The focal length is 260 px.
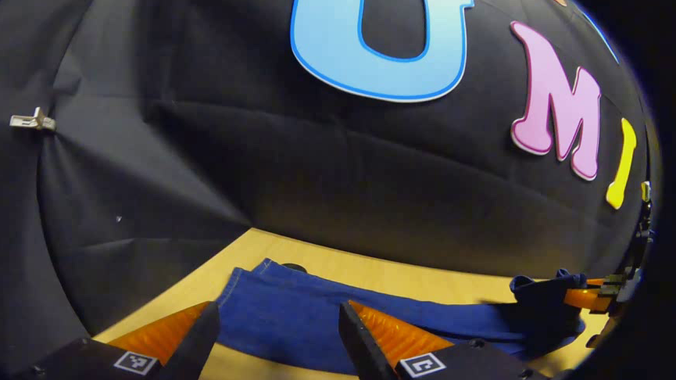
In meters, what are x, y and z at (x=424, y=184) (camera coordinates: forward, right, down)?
(0.406, 0.148, -0.011)

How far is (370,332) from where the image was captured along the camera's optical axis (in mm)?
110

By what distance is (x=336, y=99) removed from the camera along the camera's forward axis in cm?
35.5

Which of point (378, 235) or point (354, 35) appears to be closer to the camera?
point (354, 35)

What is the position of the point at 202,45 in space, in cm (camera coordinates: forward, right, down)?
(32.4, -22.0, -29.6)

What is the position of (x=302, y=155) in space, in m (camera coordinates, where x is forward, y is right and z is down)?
(0.414, -0.059, -0.065)

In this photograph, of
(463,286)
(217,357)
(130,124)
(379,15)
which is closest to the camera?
(217,357)

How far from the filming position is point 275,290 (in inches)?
13.03

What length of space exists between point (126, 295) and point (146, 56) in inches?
22.87

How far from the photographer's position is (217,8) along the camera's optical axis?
29.4 cm

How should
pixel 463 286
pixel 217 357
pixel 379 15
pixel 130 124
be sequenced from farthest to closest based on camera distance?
1. pixel 463 286
2. pixel 130 124
3. pixel 379 15
4. pixel 217 357

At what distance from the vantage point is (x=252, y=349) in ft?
0.686

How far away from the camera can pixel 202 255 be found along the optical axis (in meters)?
0.482

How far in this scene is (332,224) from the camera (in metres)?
0.490

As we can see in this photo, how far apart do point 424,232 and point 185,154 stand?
50.7 centimetres

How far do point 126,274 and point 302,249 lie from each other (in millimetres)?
399

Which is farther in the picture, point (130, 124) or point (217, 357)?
point (130, 124)

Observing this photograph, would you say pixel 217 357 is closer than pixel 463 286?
Yes

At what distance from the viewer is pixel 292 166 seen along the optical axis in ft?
1.405

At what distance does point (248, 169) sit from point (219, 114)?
129mm

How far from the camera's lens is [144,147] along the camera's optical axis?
1.273 ft

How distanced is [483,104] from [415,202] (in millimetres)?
225

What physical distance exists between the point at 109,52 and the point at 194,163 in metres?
0.360
